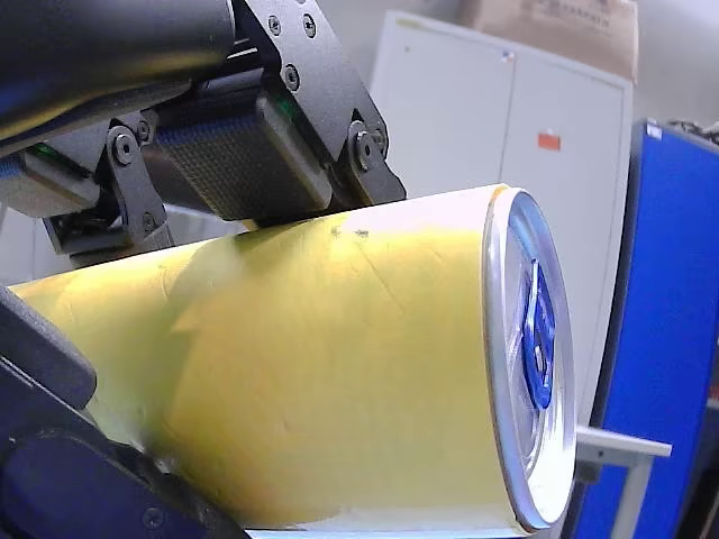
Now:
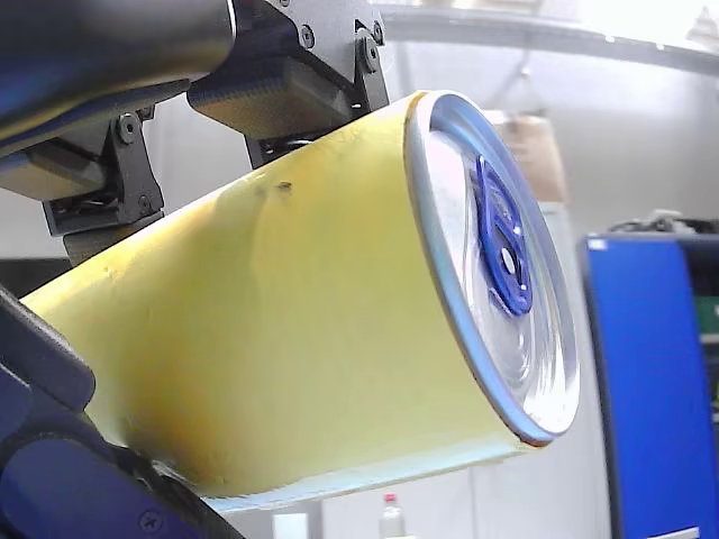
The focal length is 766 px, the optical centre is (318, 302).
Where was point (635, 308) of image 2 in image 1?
[673, 204]
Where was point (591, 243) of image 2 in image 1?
[649, 128]
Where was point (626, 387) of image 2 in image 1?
[645, 277]
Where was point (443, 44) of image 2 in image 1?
out of view
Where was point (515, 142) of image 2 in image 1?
[601, 12]
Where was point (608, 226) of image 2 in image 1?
[668, 118]
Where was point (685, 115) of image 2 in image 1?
out of view
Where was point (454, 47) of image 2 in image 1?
out of view
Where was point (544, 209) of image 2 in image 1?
[612, 81]
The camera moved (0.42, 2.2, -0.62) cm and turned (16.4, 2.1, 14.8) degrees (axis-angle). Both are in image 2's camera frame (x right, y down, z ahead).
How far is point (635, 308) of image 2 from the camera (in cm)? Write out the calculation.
In image 1: (673, 204)
Lens distortion: too large to triangulate
Depth ~ 232.8 cm
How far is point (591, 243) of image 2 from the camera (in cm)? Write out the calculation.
In image 1: (649, 128)
Lens distortion: too large to triangulate
Depth ~ 243.5 cm
